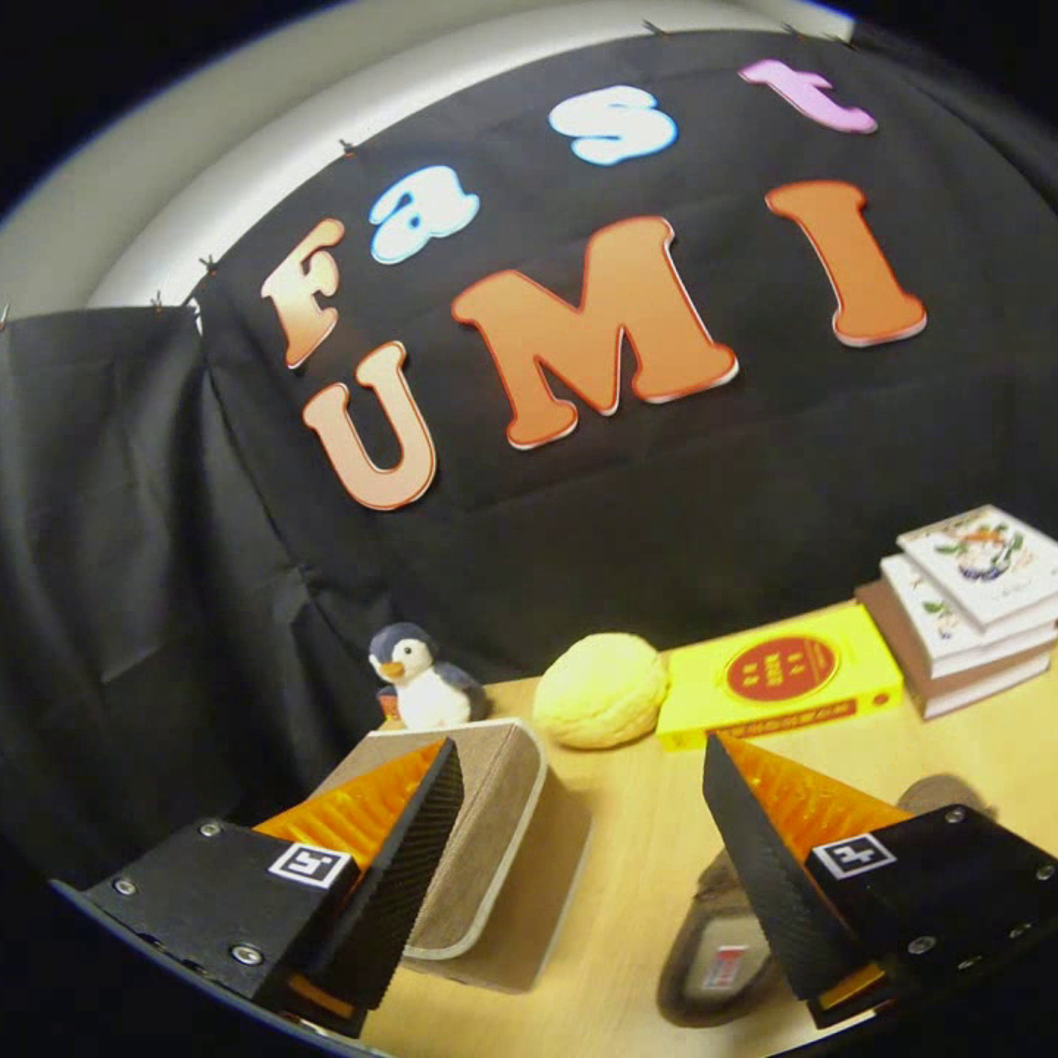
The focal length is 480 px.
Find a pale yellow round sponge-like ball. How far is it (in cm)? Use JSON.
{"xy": [604, 681], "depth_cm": 49.1}
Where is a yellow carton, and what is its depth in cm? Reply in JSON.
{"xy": [794, 673], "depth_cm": 46.5}
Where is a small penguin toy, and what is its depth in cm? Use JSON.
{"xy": [441, 695], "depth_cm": 61.5}
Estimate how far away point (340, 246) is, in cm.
67.9
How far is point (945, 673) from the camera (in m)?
0.35
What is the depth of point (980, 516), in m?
0.48
